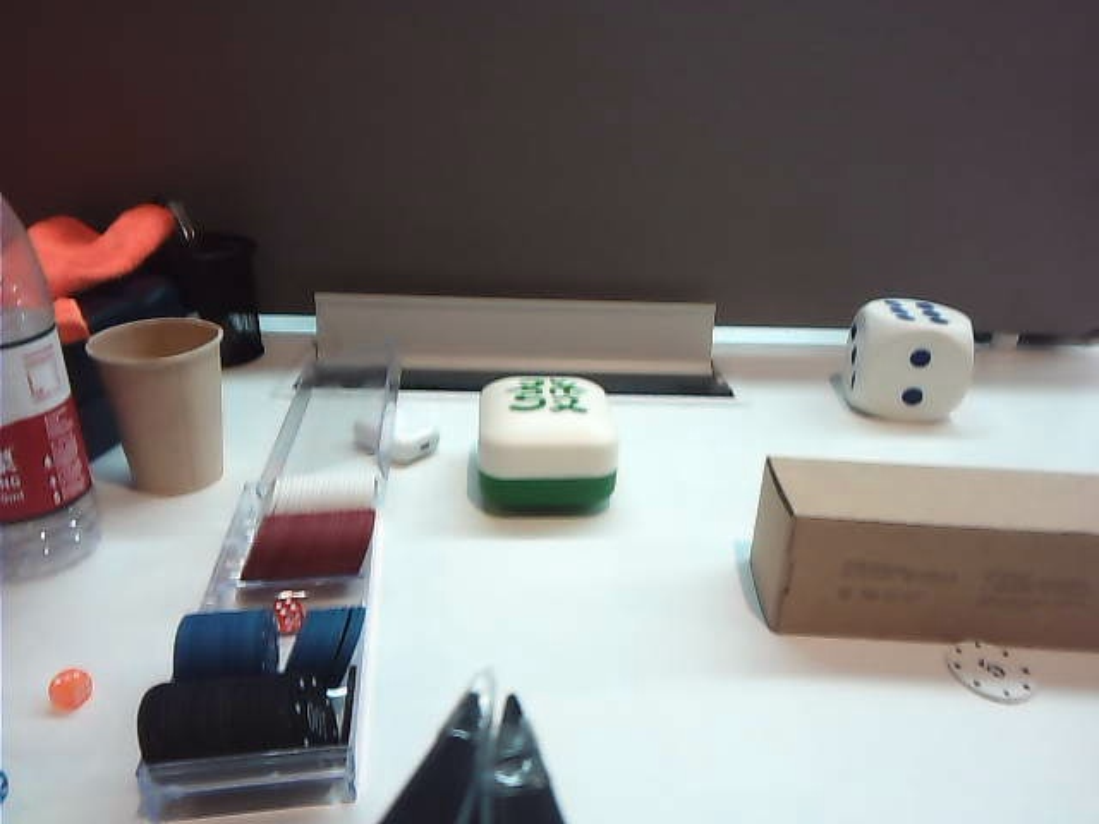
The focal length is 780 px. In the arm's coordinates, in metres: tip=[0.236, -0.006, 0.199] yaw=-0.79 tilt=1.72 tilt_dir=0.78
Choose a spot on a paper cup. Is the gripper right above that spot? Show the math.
Paper cup: at (160, 404)
Going straight down, the gripper lands: below the image
Gap right in the image ≈ -0.226 m
Gap up in the image ≈ 0.351 m
Image right, in the arm's axes = (cos(yaw), sin(yaw)) = (cos(-0.79), sin(-0.79)) = (0.704, -0.710)
Image up, in the arm's axes = (-sin(yaw), cos(yaw)) = (0.710, 0.704)
Move = gap right × image right + gap up × image up = -0.226 × (0.704, -0.710) + 0.351 × (0.710, 0.704) = (0.090, 0.408) m
New position = tip + move = (0.236, -0.006) + (0.090, 0.408) = (0.326, 0.402) m
Distance to move = √(0.090² + 0.408²) = 0.418 m
Lined up (within 0.02 m)? 0.418 ≥ 0.02, so no
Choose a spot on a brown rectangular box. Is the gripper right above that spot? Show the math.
Brown rectangular box: at (928, 550)
Going straight down, the gripper lands: below the image
Gap right in the image ≈ 0.181 m
Gap up in the image ≈ 0.250 m
Image right, in the arm's axes = (cos(yaw), sin(yaw)) = (cos(-0.79), sin(-0.79)) = (0.704, -0.710)
Image up, in the arm's axes = (-sin(yaw), cos(yaw)) = (0.710, 0.704)
Move = gap right × image right + gap up × image up = 0.181 × (0.704, -0.710) + 0.250 × (0.710, 0.704) = (0.305, 0.047) m
New position = tip + move = (0.236, -0.006) + (0.305, 0.047) = (0.541, 0.041) m
Distance to move = √(0.305² + 0.047²) = 0.309 m
Lined up (within 0.02 m)? 0.309 ≥ 0.02, so no
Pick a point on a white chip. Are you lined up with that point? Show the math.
White chip: at (991, 672)
Going straight down, the gripper lands: below the image
Gap right in the image ≈ 0.210 m
Gap up in the image ≈ 0.231 m
Image right, in the arm's axes = (cos(yaw), sin(yaw)) = (cos(-0.79), sin(-0.79)) = (0.704, -0.710)
Image up, in the arm's axes = (-sin(yaw), cos(yaw)) = (0.710, 0.704)
Move = gap right × image right + gap up × image up = 0.210 × (0.704, -0.710) + 0.231 × (0.710, 0.704) = (0.312, 0.014) m
New position = tip + move = (0.236, -0.006) + (0.312, 0.014) = (0.548, 0.008) m
Distance to move = √(0.312² + 0.014²) = 0.312 m
Lined up (within 0.02 m)? 0.312 ≥ 0.02, so no
